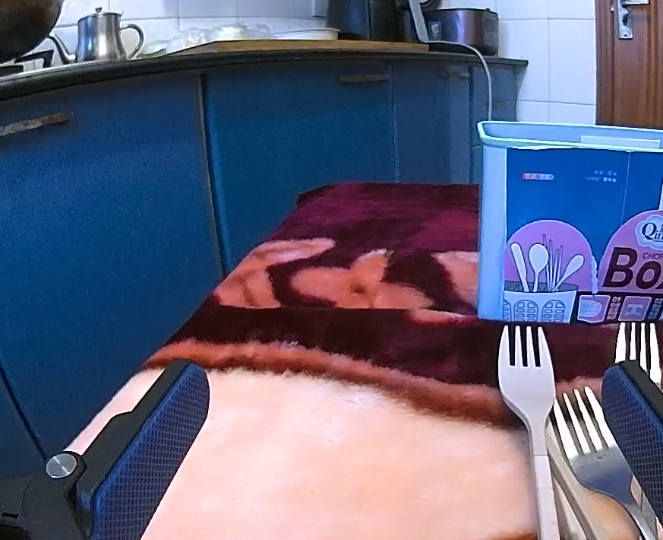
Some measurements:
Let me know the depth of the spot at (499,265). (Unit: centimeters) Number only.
26

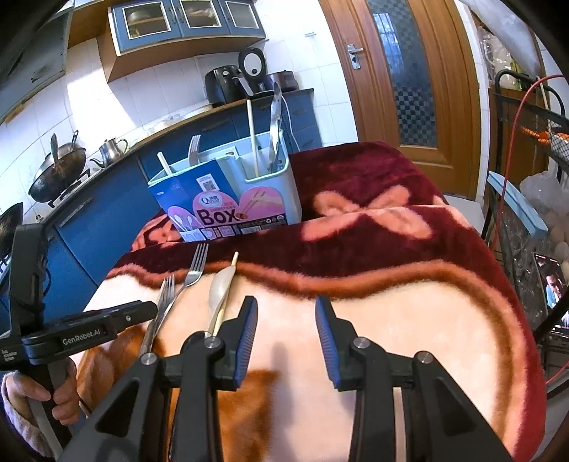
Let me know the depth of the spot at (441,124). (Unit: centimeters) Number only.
92

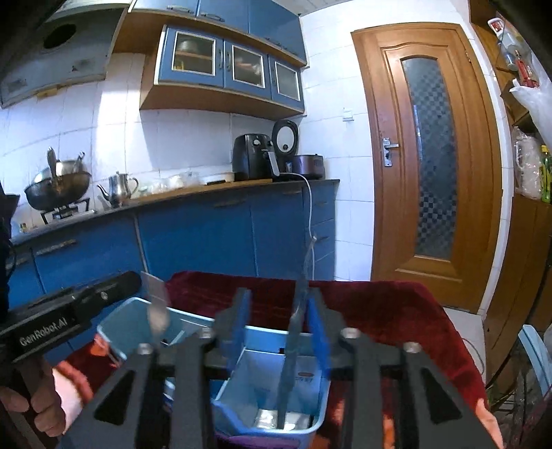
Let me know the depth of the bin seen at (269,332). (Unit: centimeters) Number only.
14

